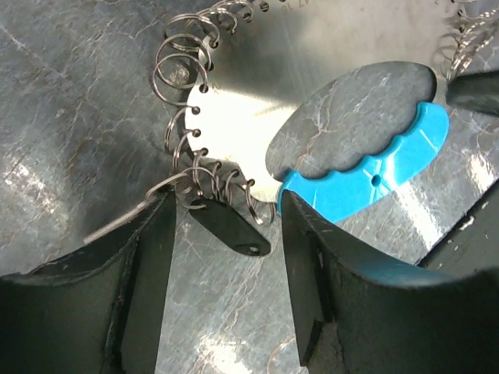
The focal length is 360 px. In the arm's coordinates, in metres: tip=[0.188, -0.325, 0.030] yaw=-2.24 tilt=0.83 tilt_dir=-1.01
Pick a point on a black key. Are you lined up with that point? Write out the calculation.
Black key: pixel (225, 223)
Where the gripper would land if lowered straight down: (216, 192)
Error right in the picture ≈ 0.005 m
Error up in the picture ≈ -0.015 m
Picture right, in the arm's axes = (cos(yaw), sin(yaw)) = (cos(-2.24), sin(-2.24)) = (-0.620, -0.784)
Picture up, in the arm's axes = (-sin(yaw), cos(yaw)) = (0.784, -0.620)
Move = error right × picture right + error up × picture up = 0.005 × (-0.620, -0.784) + (-0.015) × (0.784, -0.620) = (-0.015, 0.005) m
Goal = tip + move = (0.188, -0.325) + (-0.015, 0.005) = (0.173, -0.320) m
Length of the move = √((-0.015)² + 0.005²) = 0.016 m
Lined up (within 0.02 m)? 0.016 < 0.02, so yes
